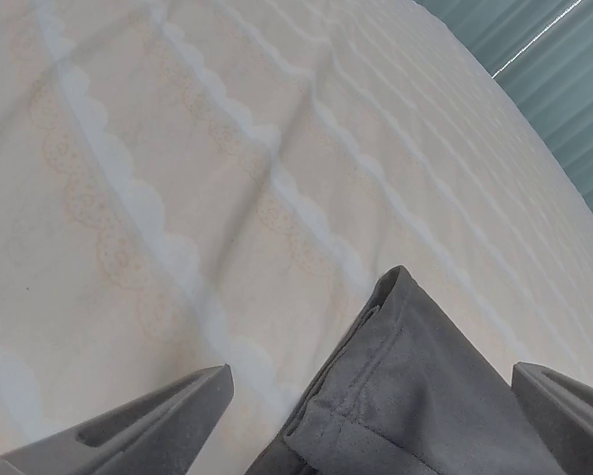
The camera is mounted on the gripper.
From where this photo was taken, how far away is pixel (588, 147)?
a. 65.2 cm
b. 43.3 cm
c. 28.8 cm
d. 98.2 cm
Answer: d.
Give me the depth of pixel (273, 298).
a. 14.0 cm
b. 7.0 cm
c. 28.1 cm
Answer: a.
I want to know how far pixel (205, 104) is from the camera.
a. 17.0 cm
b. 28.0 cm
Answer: a.
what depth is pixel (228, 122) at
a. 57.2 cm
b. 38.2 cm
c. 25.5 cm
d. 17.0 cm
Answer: d.
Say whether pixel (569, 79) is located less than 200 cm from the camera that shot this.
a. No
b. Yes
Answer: b.
